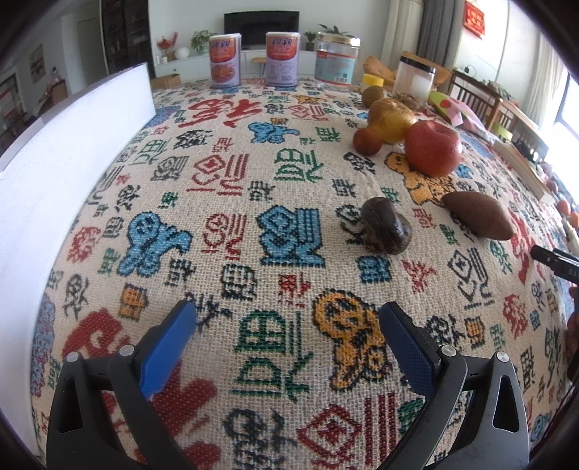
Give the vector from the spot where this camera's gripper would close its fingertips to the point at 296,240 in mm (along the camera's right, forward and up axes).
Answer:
(7, 16, 34)

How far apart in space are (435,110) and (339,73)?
27.6 cm

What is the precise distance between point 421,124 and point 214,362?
27.2 centimetres

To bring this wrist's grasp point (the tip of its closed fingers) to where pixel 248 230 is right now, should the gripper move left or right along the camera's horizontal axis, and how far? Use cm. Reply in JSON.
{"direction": "left", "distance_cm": 2.5}

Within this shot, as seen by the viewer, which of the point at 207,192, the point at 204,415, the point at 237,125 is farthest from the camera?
the point at 237,125

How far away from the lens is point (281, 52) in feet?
1.000

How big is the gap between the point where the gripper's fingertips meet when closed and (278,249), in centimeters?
3.1

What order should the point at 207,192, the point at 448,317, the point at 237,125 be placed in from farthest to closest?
the point at 237,125 > the point at 207,192 > the point at 448,317

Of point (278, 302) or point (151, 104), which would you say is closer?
point (278, 302)

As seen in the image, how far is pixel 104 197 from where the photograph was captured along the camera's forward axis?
0.168 m

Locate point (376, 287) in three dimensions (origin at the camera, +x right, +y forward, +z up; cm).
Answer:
(5.5, 12.7, -3.0)

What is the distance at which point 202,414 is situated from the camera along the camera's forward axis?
0.080 meters

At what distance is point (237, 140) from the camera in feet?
0.737

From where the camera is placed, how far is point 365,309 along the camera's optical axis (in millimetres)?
119

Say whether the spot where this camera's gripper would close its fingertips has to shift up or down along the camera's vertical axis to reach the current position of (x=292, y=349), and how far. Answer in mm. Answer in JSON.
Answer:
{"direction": "down", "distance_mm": 22}

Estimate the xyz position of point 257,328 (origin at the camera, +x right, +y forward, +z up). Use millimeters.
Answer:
(-15, 111, -47)

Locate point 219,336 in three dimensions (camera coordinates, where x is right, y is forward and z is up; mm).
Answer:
(-35, 107, -51)

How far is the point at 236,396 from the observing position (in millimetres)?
88

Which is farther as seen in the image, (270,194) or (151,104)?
(151,104)

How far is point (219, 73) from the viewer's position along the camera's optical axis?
0.339 meters

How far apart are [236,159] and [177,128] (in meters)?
0.130

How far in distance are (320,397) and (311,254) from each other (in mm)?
85

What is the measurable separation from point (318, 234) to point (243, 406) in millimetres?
115

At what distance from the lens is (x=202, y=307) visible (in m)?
0.116

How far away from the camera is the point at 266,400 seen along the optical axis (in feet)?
0.288

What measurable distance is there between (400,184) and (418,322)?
132mm

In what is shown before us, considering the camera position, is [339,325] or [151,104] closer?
[339,325]
